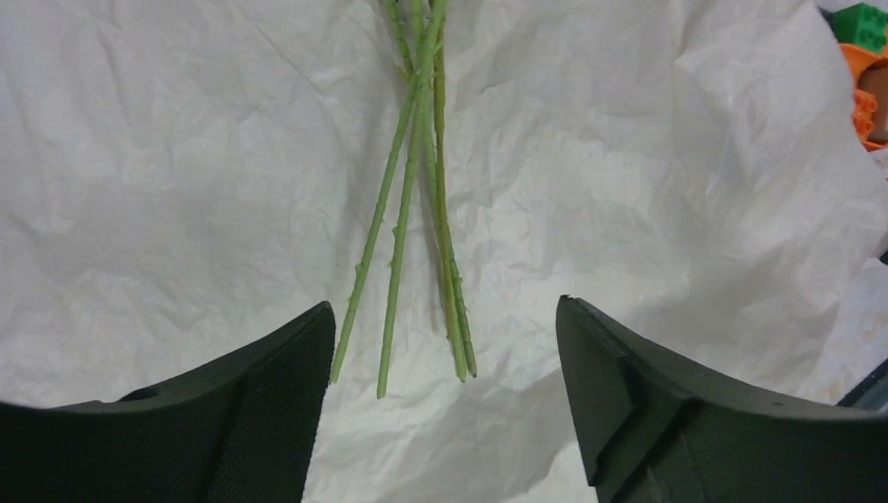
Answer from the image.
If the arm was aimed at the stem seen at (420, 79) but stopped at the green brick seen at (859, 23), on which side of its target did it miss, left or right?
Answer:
right
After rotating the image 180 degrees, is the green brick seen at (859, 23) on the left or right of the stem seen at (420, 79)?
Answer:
left
